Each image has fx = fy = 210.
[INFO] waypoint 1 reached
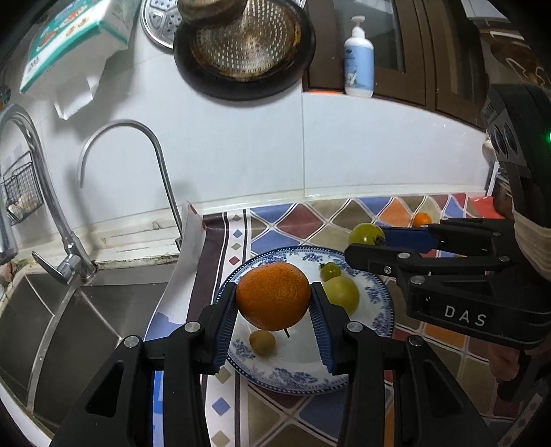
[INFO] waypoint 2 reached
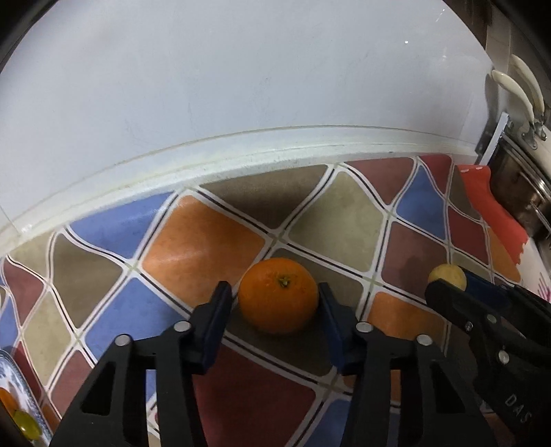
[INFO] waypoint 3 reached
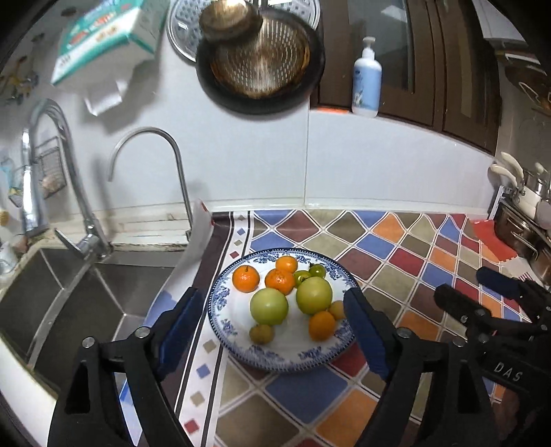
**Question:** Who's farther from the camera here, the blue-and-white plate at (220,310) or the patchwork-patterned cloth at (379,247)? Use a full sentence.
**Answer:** Between the blue-and-white plate at (220,310) and the patchwork-patterned cloth at (379,247), the greater distance from the camera belongs to the patchwork-patterned cloth.

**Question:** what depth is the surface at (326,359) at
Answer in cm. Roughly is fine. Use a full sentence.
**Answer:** From the lens, the surface at (326,359) is about 20 cm away.

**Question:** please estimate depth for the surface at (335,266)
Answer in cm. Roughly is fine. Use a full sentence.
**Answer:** The distance from the camera to the surface at (335,266) is 34 cm.

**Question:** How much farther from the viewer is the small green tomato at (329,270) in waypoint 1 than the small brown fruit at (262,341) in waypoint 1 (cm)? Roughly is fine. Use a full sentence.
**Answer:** The small green tomato at (329,270) in waypoint 1 sits deeper in the scene than the small brown fruit at (262,341) in waypoint 1, by 8 cm.

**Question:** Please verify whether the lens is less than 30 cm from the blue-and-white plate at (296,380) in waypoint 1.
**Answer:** yes

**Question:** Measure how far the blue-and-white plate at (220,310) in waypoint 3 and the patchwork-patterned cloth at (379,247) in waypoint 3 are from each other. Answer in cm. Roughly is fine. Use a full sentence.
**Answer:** Measured in 3D, the distance from the blue-and-white plate at (220,310) in waypoint 3 to the patchwork-patterned cloth at (379,247) in waypoint 3 is 33 cm.

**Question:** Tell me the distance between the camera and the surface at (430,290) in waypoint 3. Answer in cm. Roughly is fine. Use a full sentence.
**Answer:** Measured from the camera, the surface at (430,290) in waypoint 3 is 29 cm away.

